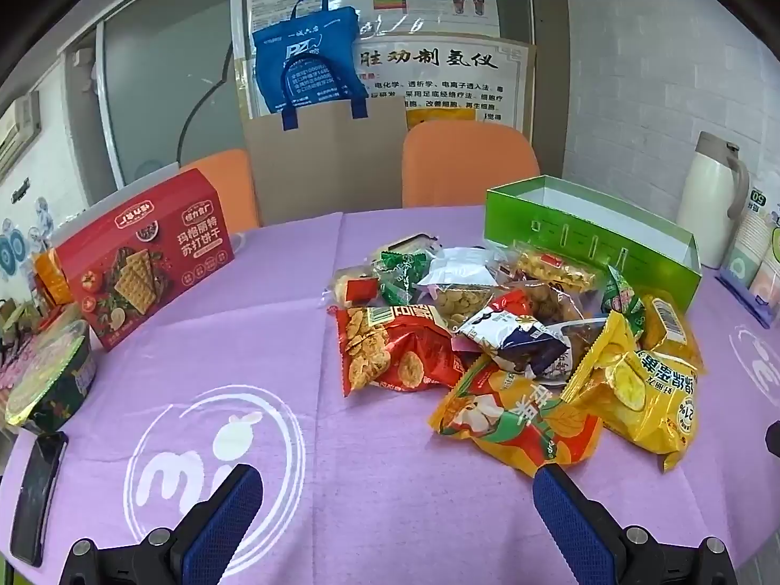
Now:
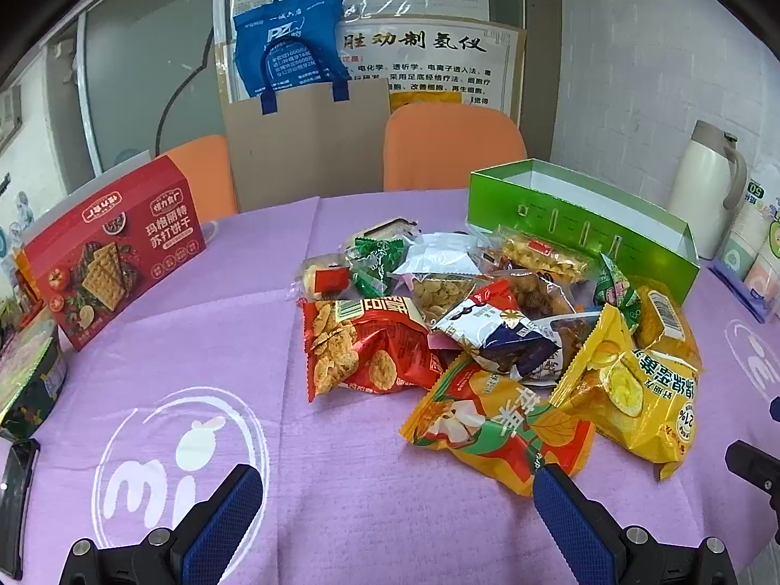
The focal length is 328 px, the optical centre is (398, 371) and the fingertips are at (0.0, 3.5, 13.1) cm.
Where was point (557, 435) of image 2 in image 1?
[568, 427]
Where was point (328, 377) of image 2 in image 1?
[363, 374]
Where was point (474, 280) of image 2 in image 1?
[492, 290]
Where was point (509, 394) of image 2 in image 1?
[524, 389]
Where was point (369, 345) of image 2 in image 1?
[399, 346]
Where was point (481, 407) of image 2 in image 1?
[500, 400]
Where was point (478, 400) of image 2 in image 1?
[497, 394]
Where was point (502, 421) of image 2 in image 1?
[518, 413]
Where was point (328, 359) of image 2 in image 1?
[363, 358]
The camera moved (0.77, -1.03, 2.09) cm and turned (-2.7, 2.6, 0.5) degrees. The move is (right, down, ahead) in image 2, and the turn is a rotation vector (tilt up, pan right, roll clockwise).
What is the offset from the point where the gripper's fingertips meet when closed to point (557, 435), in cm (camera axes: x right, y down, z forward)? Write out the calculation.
Match in image 1: (568, 427)
Lens distortion: noticeable, but triangulation still works here
Corrected for the turn = (568, 427) rotated by (2.7, -2.6, -0.5) degrees = (549, 409)
Shift in y = 409 − 435 = -26 px
Pixels from centre = 409 − 371 = 38 px
Depth = (focal length × move down − pixels from centre × move ahead) / shift = (328 × (-1.03) − 38 × 2.09) / (-26) = (-337.84 − 79.42) / (-26) = -417.26 / (-26) = 16.0 cm
Right of the camera ≈ 8.6 cm
Down from the camera ≈ 3.4 cm
Offset = (right, down, depth) − fingertips = (8.6, 3.4, 16.0) − (0.0, 3.5, 13.1) = (8.6, -0.1, 2.9) cm
Between the fingers? no
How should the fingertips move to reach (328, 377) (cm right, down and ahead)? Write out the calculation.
Match in image 1: (363, 374)
Lens distortion: small
Corrected for the turn = (363, 374) rotated by (2.7, -2.6, -0.5) degrees = (348, 359)
Shift in x = 348 − 328 = 20 px
Pixels from centre = 348 − 398 = -50 px
Depth = (focal length × move right − pixels from centre × move ahead) / shift = (328 × 0.77 − (-50) × 2.09) / 20 = (252.56 − (-104.5)) / 20 = 357.06 / 20 = 17.9 cm
Right of the camera = (x − centre x) × depth / focal length = (328 − 398) × 17.9 / 328 = -3.8 cm
Down from the camera = (y − centre y) × depth / focal length = (377 − 371) × 17.9 / 328 = 0.3 cm
Offset = (right, down, depth) − fingertips = (-3.8, 0.3, 17.9) − (0.0, 3.5, 13.1) = (-3.8, -3.2, 4.8) cm
Between the fingers? no
